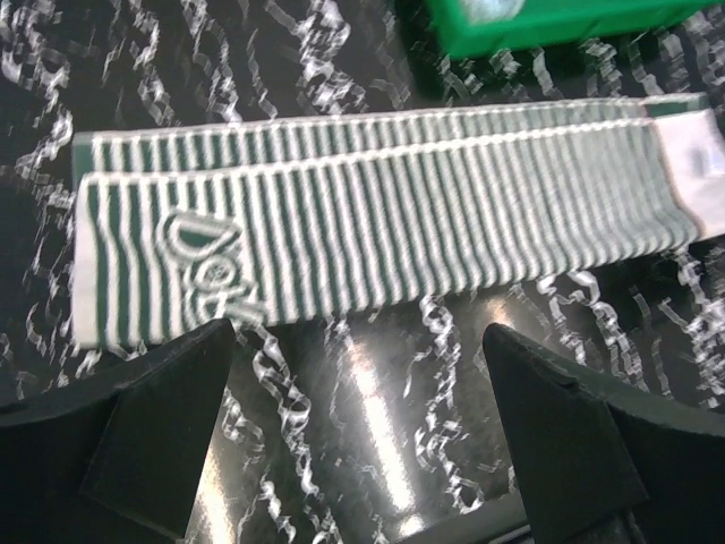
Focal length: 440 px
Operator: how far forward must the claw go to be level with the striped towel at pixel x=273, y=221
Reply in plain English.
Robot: The striped towel at pixel x=273, y=221 lies ahead of the gripper tips, along the gripper axis, by 22.6 cm.
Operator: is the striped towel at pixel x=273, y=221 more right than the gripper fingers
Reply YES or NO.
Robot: NO
